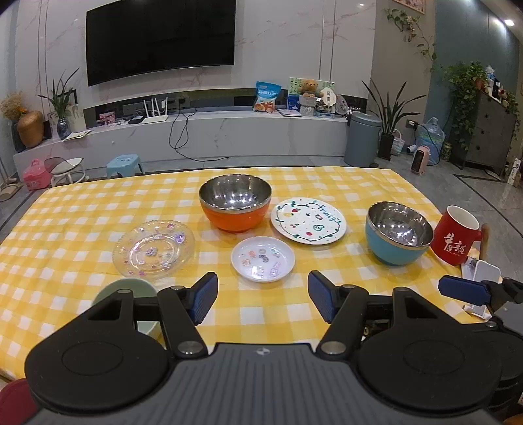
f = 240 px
To set a sponge in the same half of the image as the red mug, should the robot put it in the left or right half?
Answer:
right
After a quarter turn to the right, which edge would the red mug be closer to, the bottom or top?
Answer:
bottom
